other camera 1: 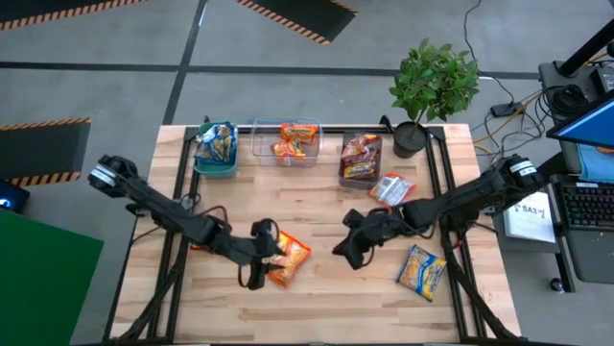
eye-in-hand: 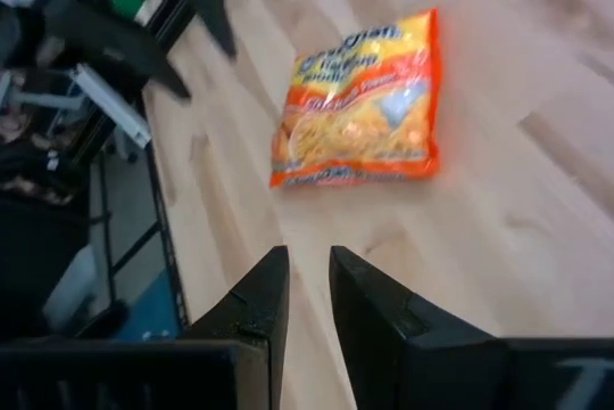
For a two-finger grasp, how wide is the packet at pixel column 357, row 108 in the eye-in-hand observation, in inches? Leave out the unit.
4.3
